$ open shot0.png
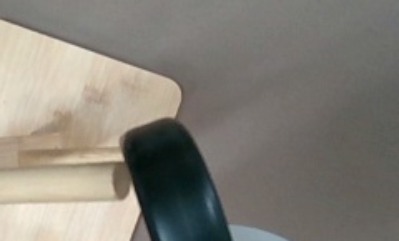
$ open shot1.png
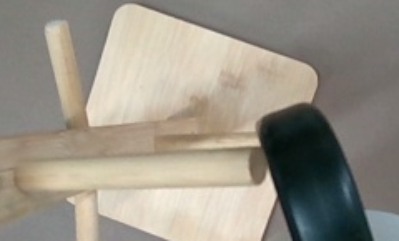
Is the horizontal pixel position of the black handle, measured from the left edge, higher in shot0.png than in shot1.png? No
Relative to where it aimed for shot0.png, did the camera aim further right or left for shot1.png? Left
